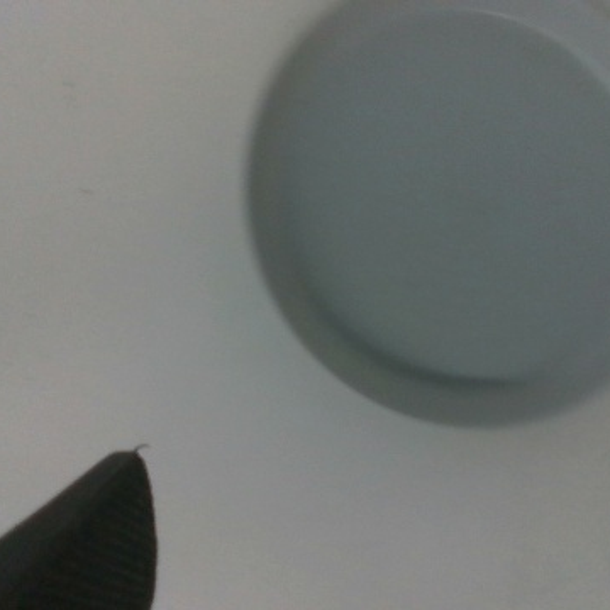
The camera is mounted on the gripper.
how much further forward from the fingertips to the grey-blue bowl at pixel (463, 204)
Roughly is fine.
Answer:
0.22 meters
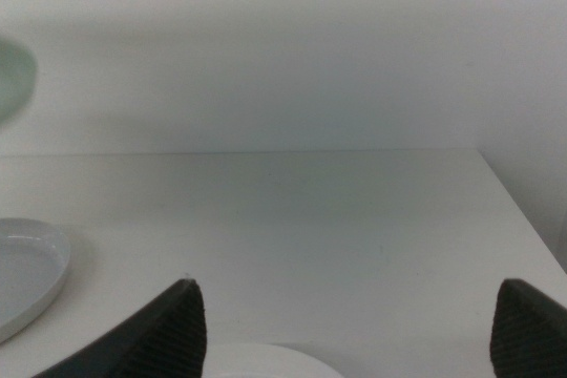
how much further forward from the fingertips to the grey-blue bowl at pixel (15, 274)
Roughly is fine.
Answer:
0.25 meters
